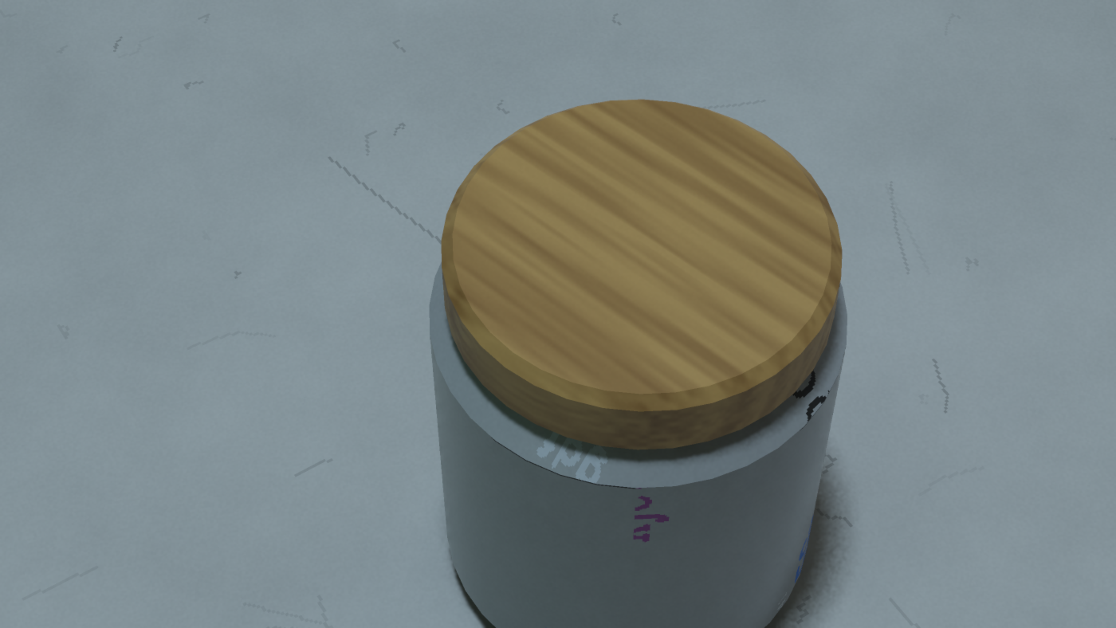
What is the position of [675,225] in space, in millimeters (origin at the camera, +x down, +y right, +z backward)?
(-15, 20, -338)

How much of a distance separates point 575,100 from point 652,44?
0.089 feet

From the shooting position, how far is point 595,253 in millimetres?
334

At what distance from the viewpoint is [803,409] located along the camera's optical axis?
338 millimetres

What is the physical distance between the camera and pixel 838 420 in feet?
1.406

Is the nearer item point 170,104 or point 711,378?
point 711,378

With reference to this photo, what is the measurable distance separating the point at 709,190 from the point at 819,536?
0.100 m

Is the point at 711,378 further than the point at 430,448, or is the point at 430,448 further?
the point at 430,448

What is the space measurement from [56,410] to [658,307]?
163 millimetres

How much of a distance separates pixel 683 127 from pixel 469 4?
16.6cm

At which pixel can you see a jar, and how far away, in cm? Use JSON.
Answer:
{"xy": [634, 370], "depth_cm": 32.0}

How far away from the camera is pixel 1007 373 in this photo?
43.6 cm

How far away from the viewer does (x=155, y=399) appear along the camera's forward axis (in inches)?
17.00

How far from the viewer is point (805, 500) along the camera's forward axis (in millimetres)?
366

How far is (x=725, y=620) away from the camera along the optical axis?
0.375m

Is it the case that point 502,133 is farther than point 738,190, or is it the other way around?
point 502,133

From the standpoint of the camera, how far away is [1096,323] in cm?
44.4

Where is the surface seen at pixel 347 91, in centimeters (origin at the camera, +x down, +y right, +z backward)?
(-5.4, -5.1, -48.7)
